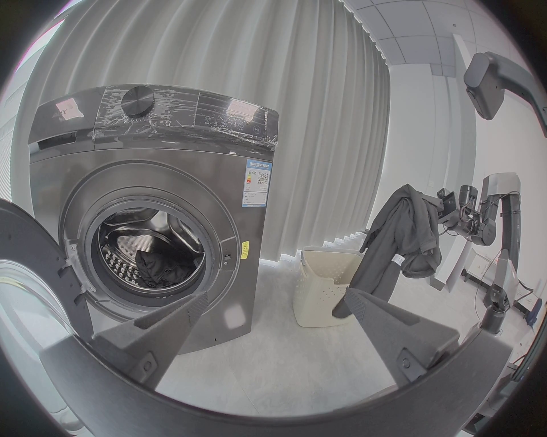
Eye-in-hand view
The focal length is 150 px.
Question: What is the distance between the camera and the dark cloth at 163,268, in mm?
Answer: Depth: 431 mm.

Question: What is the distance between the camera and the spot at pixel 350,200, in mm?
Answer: Depth: 1563 mm.

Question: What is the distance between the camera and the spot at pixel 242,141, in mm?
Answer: Depth: 280 mm.

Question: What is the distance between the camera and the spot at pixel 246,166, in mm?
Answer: Depth: 312 mm.

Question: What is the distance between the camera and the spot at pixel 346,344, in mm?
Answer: Depth: 537 mm.

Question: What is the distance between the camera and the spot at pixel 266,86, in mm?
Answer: Depth: 643 mm.

